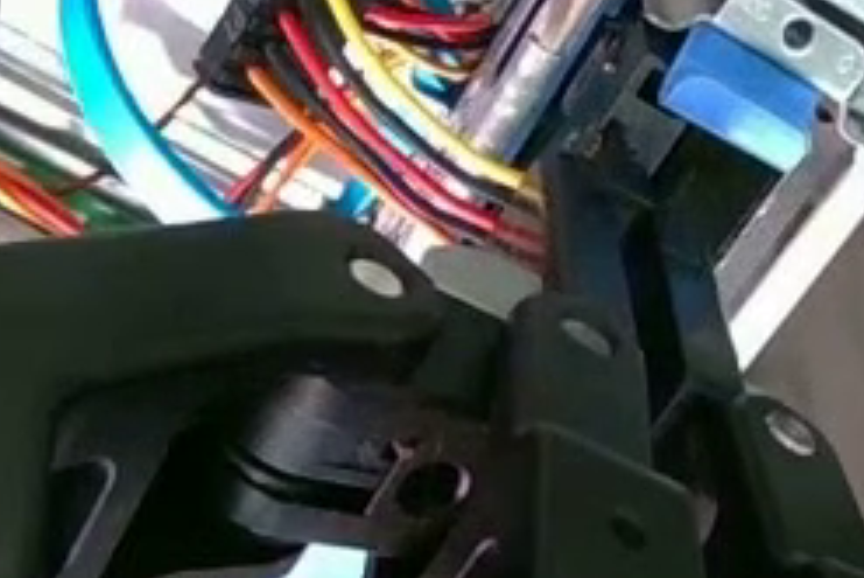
<question>The blue carrier at 746,89 — real length? I need it in metres. Reply in plain English.</question>
<answer>I'd guess 0.017 m.</answer>
<question>What's the camera depth reading for the blue carrier at 746,89? I need it in metres. Reply in plain English.</question>
<answer>0.149 m, roughly.</answer>
